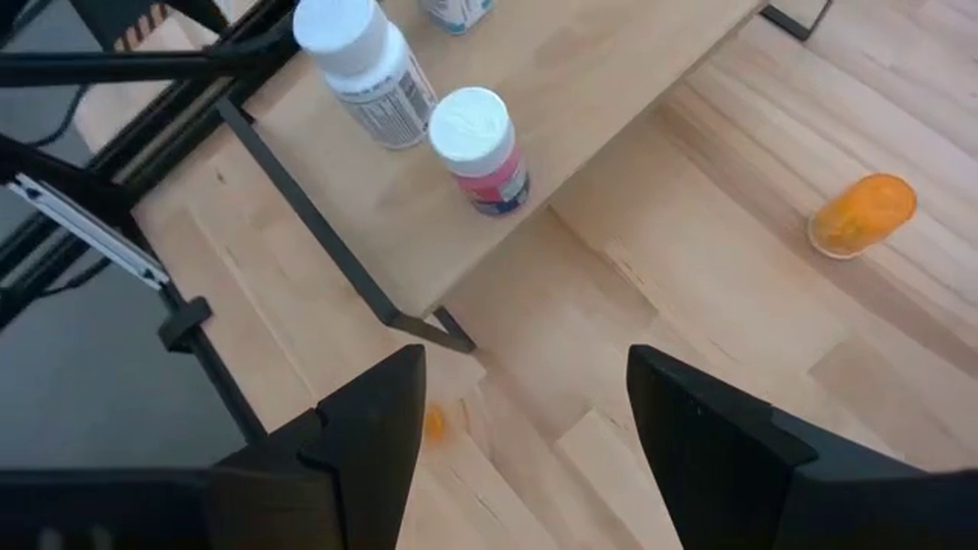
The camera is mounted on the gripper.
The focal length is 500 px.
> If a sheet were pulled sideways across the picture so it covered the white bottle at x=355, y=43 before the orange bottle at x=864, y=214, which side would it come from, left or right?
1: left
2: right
1
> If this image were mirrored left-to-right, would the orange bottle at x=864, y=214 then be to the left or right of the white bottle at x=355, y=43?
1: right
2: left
2
